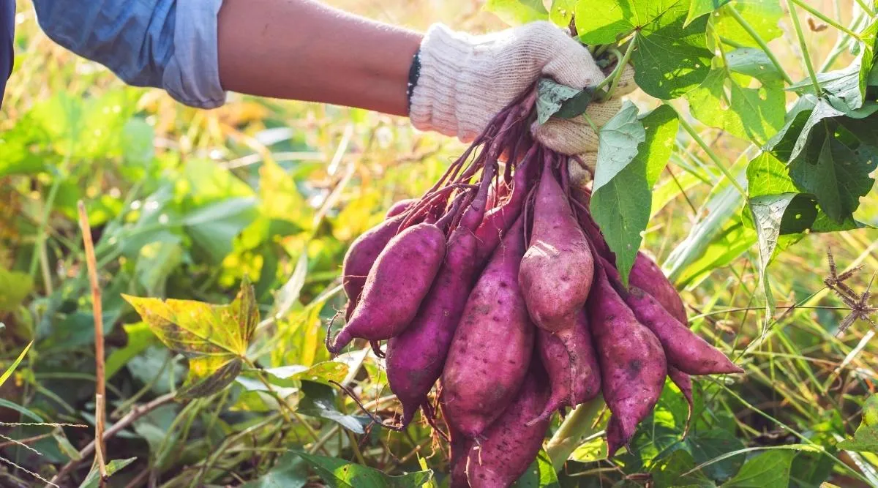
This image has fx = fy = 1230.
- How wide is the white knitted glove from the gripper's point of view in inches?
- 4.0 inches
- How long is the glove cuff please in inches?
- 3.7 inches
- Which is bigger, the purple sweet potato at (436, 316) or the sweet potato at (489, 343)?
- the purple sweet potato
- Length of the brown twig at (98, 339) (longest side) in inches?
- 9.8 inches
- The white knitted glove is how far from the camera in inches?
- 42.1 inches
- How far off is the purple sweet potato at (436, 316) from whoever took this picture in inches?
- 36.7 inches
